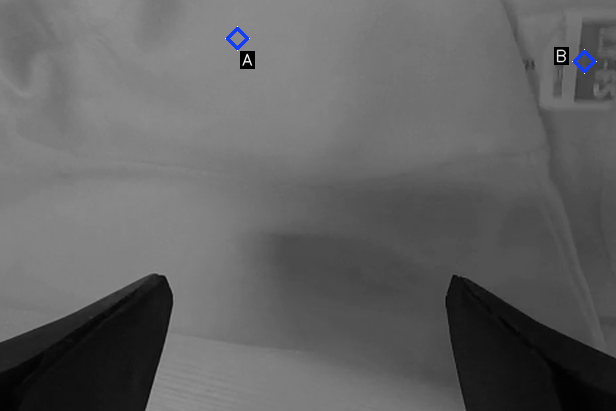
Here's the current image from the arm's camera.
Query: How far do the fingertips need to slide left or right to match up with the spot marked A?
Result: left 23 mm
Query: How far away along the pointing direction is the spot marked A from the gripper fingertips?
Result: 66 mm
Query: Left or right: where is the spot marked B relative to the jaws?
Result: right
